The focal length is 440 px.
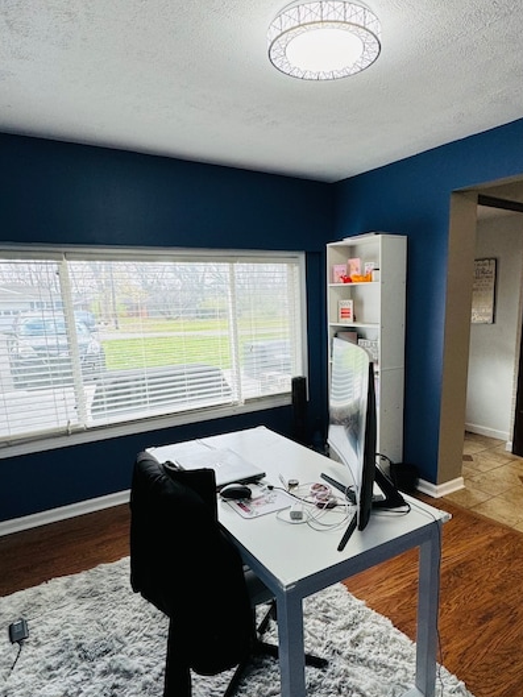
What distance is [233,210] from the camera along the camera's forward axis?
362 cm

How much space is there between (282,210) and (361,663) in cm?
328

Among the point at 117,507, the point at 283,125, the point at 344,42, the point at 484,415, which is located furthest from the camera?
the point at 484,415

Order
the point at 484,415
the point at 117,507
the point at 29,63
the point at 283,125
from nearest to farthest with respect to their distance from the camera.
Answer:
the point at 29,63, the point at 283,125, the point at 117,507, the point at 484,415

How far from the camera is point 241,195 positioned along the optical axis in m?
3.65

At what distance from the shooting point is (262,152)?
3.21m

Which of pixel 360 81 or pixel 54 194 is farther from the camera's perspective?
pixel 54 194

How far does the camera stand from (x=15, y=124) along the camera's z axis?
276cm

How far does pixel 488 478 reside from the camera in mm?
3387

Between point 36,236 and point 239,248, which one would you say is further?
point 239,248

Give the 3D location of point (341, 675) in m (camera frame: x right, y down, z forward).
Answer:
(0.33, 1.32, 1.61)

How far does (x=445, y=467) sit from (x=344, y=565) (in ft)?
7.55

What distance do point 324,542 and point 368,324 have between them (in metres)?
2.33

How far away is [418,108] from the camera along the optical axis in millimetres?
2418

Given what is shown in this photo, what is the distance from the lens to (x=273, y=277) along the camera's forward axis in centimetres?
390

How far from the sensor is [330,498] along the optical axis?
1571 mm

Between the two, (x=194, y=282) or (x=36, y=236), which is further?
(x=194, y=282)

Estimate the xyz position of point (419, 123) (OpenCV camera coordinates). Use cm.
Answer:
(95, -130, 262)

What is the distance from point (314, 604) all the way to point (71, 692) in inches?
42.7

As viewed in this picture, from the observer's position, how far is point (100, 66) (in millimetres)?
2077

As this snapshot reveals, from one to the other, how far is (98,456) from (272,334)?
171cm

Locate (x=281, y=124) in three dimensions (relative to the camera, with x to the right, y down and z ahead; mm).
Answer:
(139, -1278, 2686)

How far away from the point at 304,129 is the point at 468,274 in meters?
1.47
